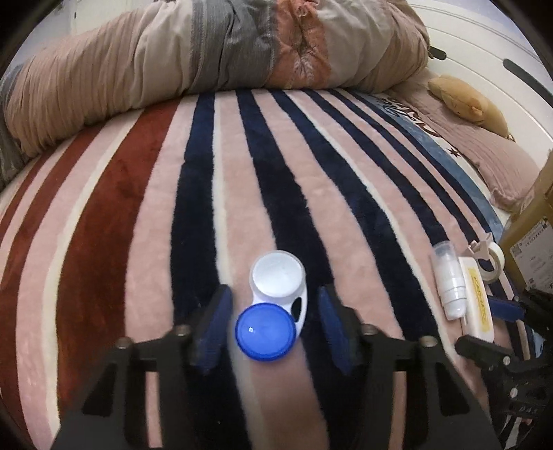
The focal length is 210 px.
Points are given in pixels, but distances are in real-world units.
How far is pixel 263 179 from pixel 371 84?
475mm

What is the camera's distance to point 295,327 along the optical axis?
97 millimetres

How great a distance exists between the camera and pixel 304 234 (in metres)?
0.148

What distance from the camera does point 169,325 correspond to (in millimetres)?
102

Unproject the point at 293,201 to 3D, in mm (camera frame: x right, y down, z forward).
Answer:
(14, -26, 167)

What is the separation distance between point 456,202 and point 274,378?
27.9cm

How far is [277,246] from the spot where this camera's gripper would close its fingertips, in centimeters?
2.8

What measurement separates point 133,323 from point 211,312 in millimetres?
59

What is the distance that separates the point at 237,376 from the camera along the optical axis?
0.090 meters

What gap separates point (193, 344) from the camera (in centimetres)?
6.9

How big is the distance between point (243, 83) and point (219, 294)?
0.395m

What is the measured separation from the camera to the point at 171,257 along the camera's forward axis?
128 mm

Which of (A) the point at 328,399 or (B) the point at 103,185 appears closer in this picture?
(A) the point at 328,399

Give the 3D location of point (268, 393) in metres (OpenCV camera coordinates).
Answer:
(-0.003, 0.081, 0.086)

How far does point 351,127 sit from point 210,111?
21.8 centimetres

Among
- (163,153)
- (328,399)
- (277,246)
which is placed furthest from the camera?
(163,153)

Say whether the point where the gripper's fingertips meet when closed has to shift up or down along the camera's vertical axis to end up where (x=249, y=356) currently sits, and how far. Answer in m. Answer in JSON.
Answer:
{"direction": "down", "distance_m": 0.024}

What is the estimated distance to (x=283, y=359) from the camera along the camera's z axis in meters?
0.098

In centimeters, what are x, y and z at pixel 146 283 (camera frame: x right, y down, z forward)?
(-8.2, 3.1, 11.5)

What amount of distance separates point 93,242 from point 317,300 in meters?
0.176

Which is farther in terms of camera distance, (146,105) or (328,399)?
(146,105)

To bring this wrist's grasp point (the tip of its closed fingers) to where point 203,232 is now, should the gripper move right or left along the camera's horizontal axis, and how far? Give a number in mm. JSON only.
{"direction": "left", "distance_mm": 51}

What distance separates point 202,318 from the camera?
85 millimetres

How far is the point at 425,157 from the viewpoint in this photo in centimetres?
25.5

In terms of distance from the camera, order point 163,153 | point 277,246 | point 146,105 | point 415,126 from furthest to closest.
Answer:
point 415,126
point 146,105
point 163,153
point 277,246

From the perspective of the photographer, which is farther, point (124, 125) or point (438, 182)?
point (124, 125)

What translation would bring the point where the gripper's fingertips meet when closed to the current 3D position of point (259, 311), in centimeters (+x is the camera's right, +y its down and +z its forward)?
(-0.7, 0.3, -3.2)
